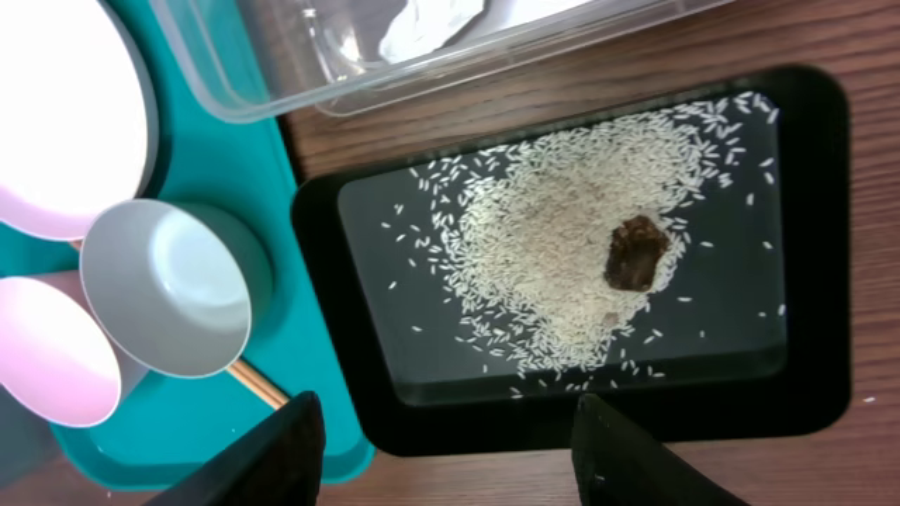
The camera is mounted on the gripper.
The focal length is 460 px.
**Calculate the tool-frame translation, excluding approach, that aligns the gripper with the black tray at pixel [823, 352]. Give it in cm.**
right by 20.2 and down by 7.9

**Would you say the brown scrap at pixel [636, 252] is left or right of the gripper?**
right

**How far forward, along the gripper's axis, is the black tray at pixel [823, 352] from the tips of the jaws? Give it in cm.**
12.8

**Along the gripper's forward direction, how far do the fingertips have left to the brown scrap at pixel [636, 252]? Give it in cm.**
15.9

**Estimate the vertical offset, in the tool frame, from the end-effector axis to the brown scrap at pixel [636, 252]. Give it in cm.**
down by 3.5

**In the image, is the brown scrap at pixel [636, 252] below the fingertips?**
no

